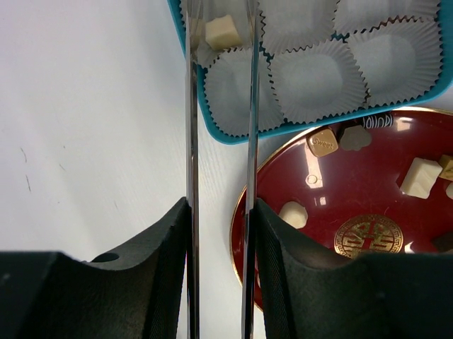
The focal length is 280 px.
1. Compared with the jaws, is the gold medallion on the left or the right?
right
2. Must the end effector translate rightward to align with the red plate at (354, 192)? Answer yes or no.
yes
3. How far should I advance the hand so its fingertips are level with the gold medallion in centimeters? Leave out the unit.
5.8
4. how far forward must the claw go to be level with the red plate
Measure in centimeters. Leave out the unit.
8.4
